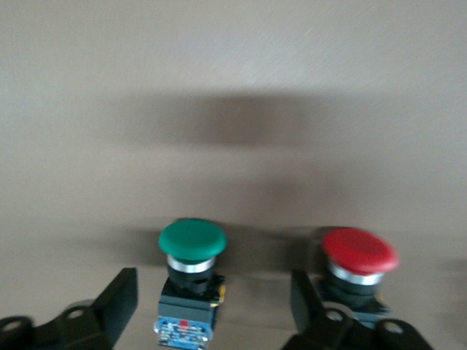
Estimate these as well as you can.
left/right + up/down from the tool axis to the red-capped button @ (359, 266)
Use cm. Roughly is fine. right: 8 and up: 1
